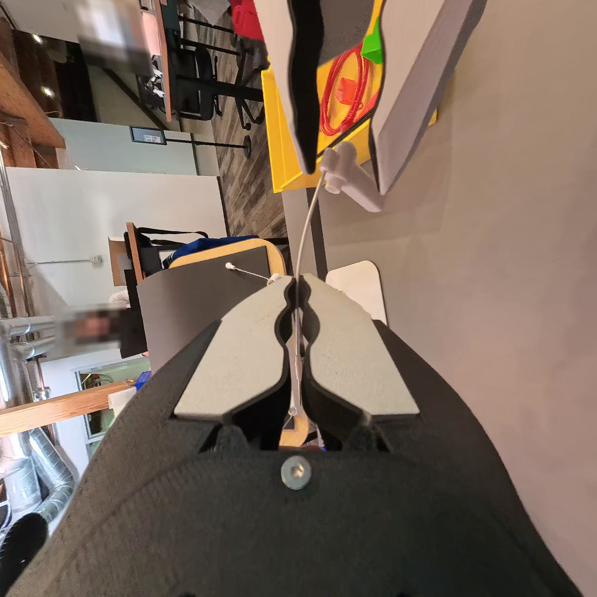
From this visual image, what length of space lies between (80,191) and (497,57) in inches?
203.54

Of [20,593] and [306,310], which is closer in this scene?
[20,593]

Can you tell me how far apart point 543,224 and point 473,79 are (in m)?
0.163

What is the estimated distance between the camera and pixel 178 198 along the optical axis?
4.341 m

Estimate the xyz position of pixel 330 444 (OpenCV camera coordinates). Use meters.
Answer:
(0.060, 0.276, 0.473)

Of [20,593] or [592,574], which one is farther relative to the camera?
[592,574]

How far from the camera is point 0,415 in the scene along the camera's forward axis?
198.6 cm

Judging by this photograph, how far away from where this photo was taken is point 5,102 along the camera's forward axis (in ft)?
14.173

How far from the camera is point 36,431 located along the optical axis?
2.699m

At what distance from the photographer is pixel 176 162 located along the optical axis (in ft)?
16.115

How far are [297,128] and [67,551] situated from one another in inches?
5.39

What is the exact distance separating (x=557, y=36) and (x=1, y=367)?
3.533 m

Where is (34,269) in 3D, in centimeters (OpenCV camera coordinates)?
(-373.5, -40.7, 354.1)

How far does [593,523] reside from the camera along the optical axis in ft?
0.731

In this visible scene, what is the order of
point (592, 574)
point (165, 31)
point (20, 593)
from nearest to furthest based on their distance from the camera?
point (20, 593) < point (592, 574) < point (165, 31)

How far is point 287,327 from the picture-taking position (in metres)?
0.103

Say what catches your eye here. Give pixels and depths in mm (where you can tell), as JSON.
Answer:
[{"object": "grey tabletop", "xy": [484, 290], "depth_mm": 273}, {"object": "yellow bin", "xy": [281, 129]}]

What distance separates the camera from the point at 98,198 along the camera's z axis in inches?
152.75
